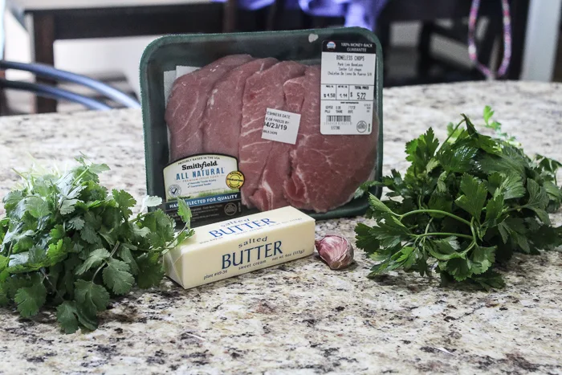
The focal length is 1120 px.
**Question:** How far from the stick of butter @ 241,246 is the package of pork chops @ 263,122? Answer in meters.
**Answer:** 0.123 m

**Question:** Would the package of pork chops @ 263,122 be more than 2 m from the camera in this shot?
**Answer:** No

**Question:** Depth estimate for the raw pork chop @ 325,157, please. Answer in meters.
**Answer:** 0.957 m

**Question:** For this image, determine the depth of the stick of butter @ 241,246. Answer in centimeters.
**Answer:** 85.8 cm

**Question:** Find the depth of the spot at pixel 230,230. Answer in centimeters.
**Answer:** 86.4 cm

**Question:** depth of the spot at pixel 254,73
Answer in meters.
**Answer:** 0.926 m

